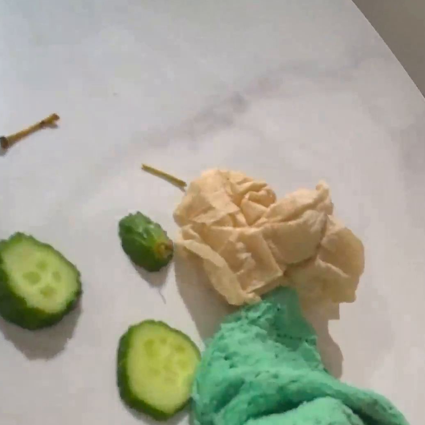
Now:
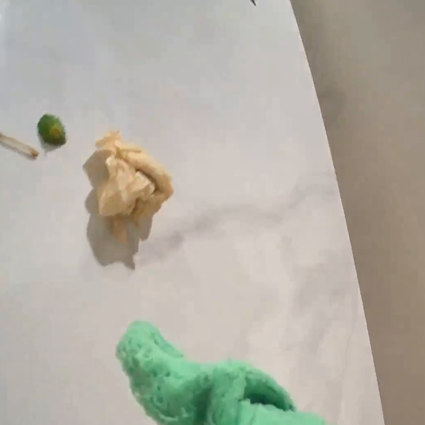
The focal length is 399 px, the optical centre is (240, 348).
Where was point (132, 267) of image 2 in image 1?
[195, 138]
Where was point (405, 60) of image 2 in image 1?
out of view
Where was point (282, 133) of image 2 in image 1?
out of view
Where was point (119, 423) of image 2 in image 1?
hidden
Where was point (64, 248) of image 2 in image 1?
[90, 122]
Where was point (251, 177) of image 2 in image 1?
[299, 36]
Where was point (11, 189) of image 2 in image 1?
out of view
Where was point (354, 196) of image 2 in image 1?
[410, 60]
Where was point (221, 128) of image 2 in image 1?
out of view
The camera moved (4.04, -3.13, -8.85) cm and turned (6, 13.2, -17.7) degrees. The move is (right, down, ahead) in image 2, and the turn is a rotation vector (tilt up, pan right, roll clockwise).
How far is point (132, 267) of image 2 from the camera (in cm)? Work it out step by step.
In image 1: (195, 138)
Lens distortion: too large to triangulate
Depth ~ 27.2 cm
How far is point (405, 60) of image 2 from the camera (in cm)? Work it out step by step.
In image 1: out of view, so can't triangulate
Depth ~ 91.2 cm
